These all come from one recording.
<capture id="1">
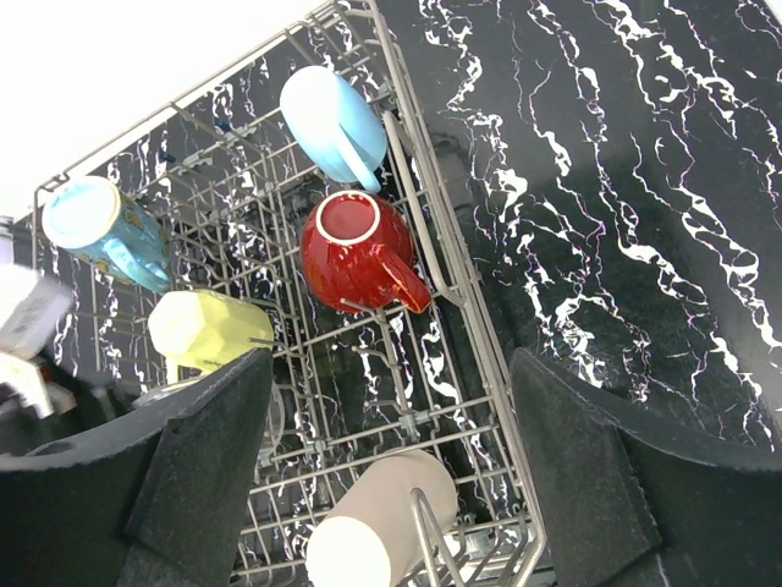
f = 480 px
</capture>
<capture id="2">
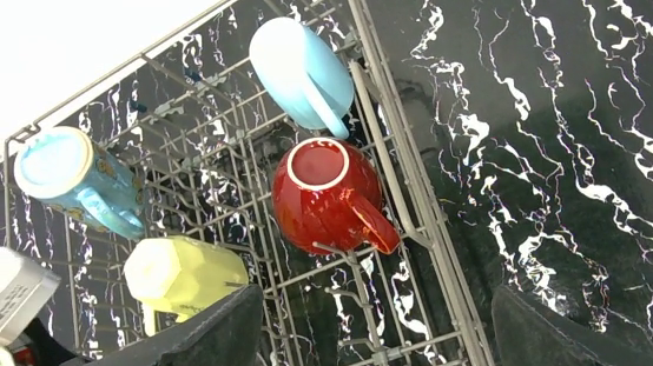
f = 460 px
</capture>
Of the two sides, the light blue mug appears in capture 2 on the left.
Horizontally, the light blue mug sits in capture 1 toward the left.
